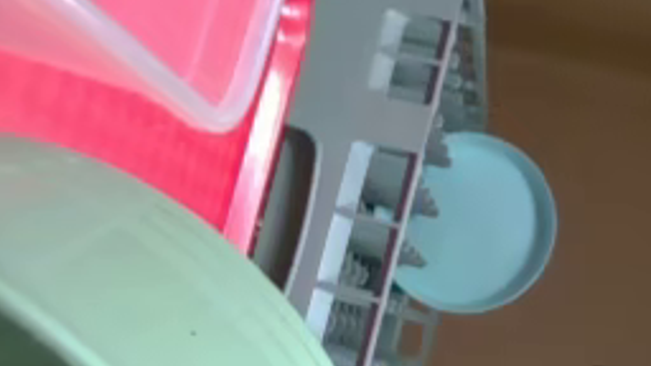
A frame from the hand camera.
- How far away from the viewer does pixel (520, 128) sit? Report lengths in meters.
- Pixel (520, 128) sits about 1.047 m away.
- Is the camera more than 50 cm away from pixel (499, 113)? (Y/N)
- Y
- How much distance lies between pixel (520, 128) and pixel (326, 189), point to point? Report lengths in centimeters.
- That's roughly 55.2 cm.
